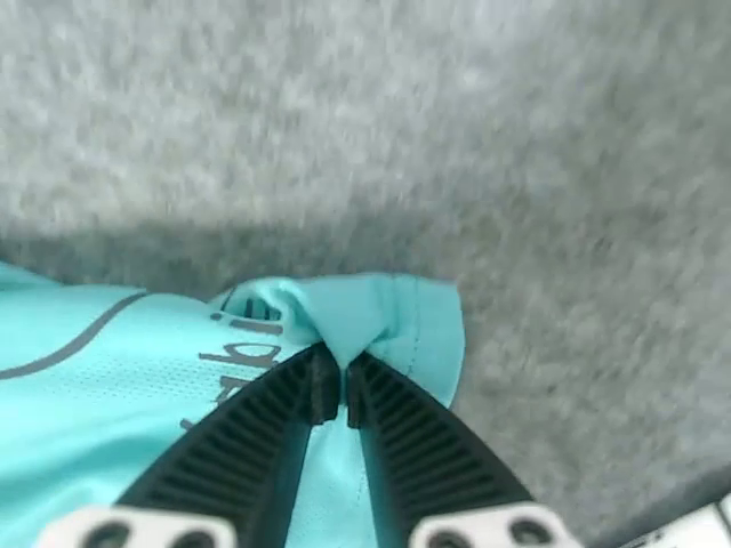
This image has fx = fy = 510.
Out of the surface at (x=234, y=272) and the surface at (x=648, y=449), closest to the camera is the surface at (x=234, y=272).
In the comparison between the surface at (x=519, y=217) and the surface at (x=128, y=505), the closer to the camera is the surface at (x=128, y=505).
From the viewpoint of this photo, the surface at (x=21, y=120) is 13.6 cm away.
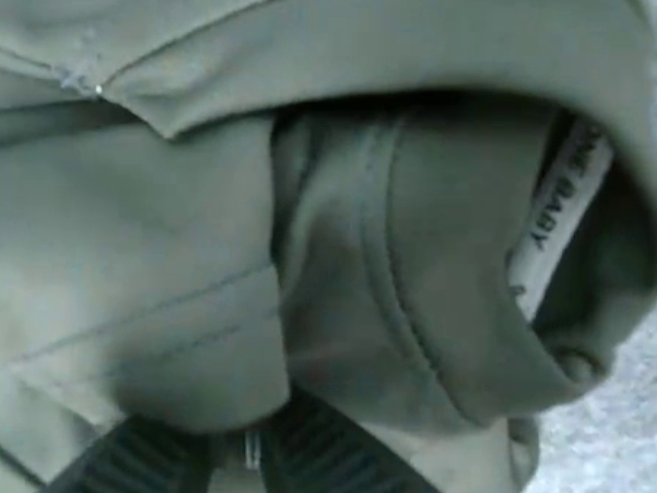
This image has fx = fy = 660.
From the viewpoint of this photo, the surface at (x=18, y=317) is 11.6 cm away.
